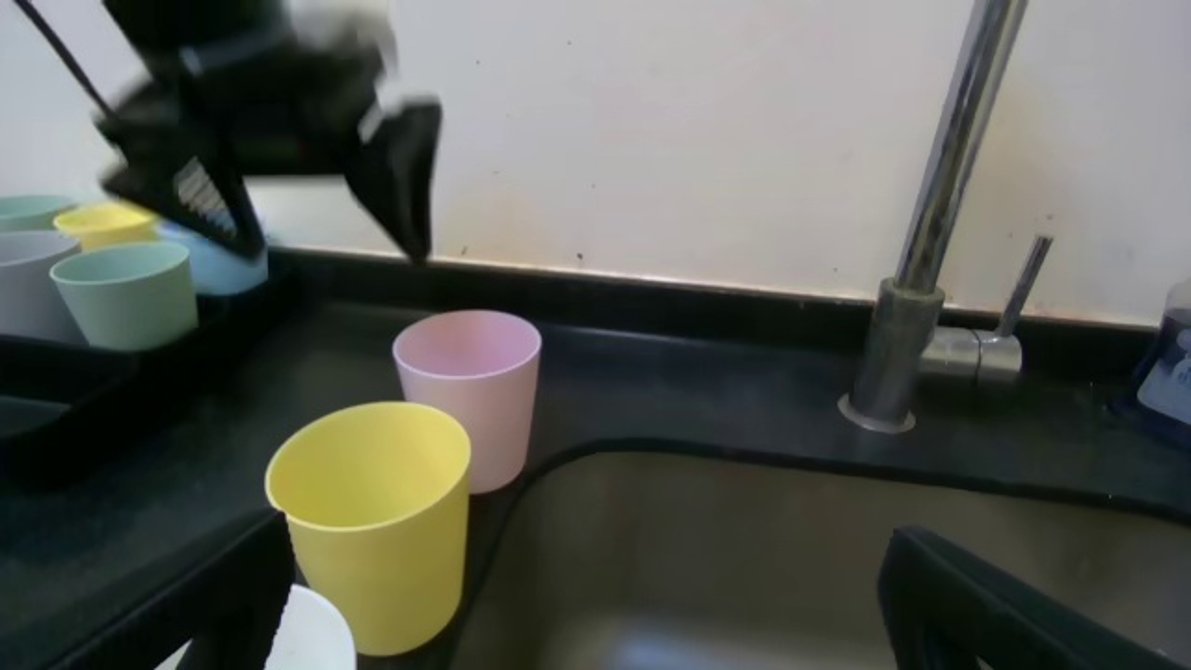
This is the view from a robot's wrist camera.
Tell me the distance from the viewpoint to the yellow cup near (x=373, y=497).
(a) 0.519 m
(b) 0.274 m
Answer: b
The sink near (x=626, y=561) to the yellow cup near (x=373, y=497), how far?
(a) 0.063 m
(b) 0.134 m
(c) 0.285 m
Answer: b
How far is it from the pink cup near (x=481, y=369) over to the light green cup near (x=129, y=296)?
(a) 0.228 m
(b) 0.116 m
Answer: a
